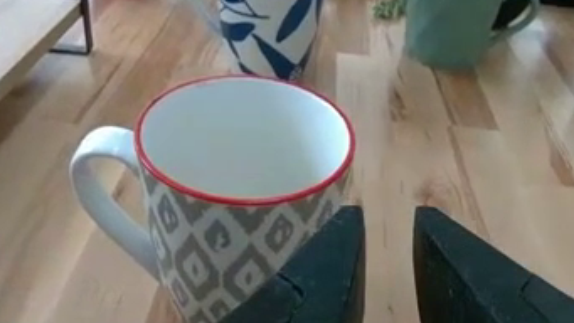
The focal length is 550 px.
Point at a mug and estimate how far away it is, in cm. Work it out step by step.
Location: (238, 147)
Edge pixels: (128, 252), (307, 91)
Size in pixels = √((307 − 128)² + (252 − 91)²) = 241 px
Real size ≈ 10.5 cm
Depth = focal length × real size ÷ size in pixels = 550 × 10.5 ÷ 241 = 24.0 cm
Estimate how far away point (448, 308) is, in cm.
8.2
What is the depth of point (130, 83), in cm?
41.9
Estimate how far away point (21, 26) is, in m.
0.377
